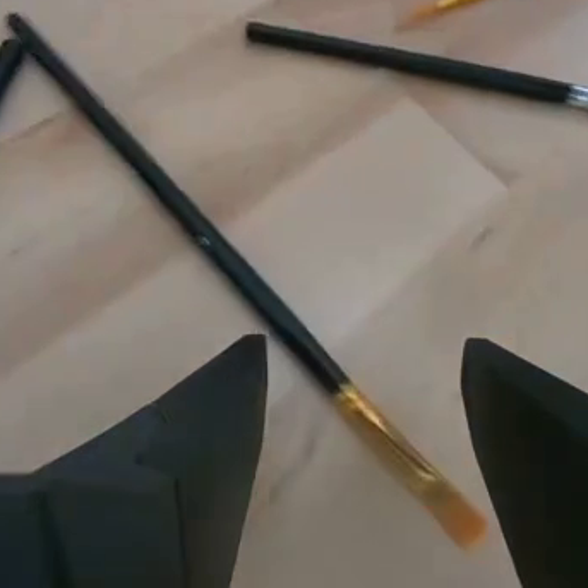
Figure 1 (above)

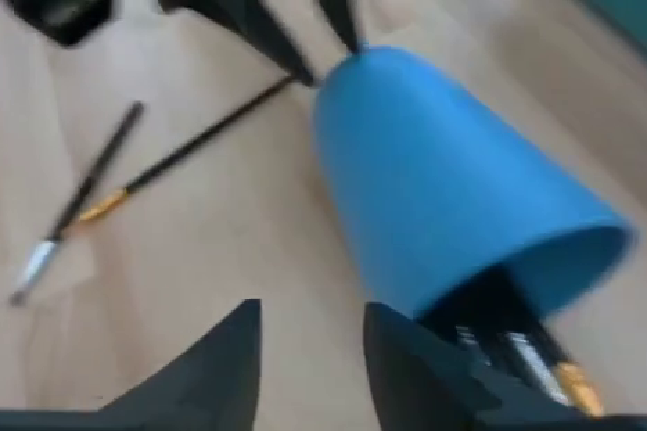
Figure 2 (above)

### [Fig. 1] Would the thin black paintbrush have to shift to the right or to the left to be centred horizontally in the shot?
Left

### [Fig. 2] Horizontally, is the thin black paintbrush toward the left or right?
Left

